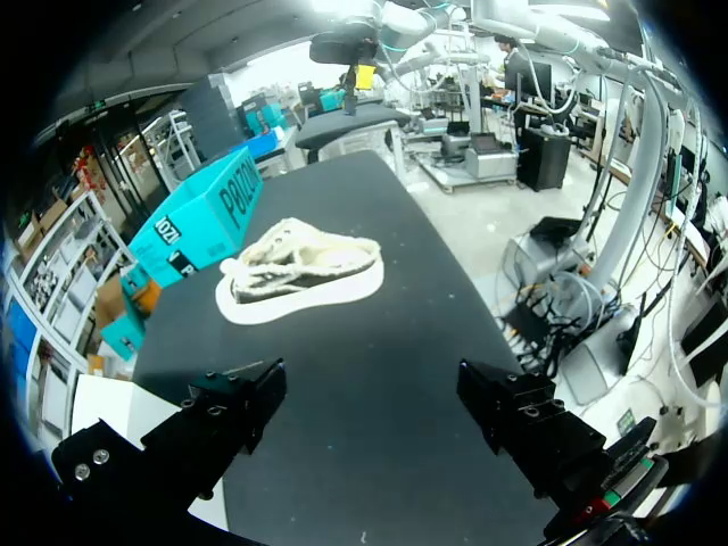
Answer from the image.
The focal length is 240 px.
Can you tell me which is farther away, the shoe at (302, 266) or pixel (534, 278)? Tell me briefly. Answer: Probably pixel (534, 278).
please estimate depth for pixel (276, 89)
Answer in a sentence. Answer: It's roughly 128.8 inches from the lens.
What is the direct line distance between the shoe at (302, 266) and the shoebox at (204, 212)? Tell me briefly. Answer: Close to 11.8 inches.
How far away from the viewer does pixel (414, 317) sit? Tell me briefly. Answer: 11.4 inches.
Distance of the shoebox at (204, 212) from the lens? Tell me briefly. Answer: 14.9 inches, roughly.
